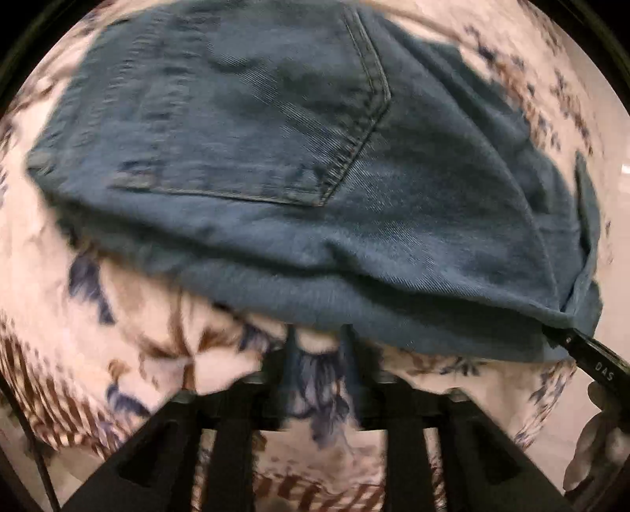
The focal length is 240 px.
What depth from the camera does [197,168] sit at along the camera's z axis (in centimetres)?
11.5

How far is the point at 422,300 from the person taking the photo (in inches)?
5.29

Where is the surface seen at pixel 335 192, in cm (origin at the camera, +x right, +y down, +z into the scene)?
(1.0, -3.9, 12.2)

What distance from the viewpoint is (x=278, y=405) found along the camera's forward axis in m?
0.070

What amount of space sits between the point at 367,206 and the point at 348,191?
0.042ft

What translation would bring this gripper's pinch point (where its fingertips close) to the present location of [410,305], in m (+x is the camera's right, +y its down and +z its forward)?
(0.057, -0.012, 0.005)

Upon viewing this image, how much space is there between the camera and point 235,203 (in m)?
0.121

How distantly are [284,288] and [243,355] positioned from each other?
0.058 m

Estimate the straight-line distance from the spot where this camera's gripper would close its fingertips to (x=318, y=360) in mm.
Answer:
38

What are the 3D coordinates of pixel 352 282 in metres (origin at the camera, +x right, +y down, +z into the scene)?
(0.020, 0.008, 0.133)

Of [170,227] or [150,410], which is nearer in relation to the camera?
[170,227]

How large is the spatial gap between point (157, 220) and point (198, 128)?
0.193 feet

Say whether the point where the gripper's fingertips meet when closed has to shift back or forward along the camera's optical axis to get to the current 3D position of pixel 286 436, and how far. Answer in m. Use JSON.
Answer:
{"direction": "forward", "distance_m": 0.027}

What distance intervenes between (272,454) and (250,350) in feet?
0.336

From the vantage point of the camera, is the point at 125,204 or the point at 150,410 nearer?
the point at 125,204

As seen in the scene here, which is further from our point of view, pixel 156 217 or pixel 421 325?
pixel 421 325

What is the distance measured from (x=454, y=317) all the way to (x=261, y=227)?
130mm

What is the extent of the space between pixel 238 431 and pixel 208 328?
102 millimetres

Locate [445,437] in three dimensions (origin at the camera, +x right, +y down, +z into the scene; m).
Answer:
(0.041, 0.054, 0.054)

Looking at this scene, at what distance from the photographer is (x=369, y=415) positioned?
65mm

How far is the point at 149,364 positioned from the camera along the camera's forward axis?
0.460 ft

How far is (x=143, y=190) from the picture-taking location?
0.114 meters

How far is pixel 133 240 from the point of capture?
0.404ft

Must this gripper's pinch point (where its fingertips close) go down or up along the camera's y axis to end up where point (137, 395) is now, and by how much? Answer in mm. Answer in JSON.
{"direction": "down", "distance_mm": 73}

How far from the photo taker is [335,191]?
0.122 m
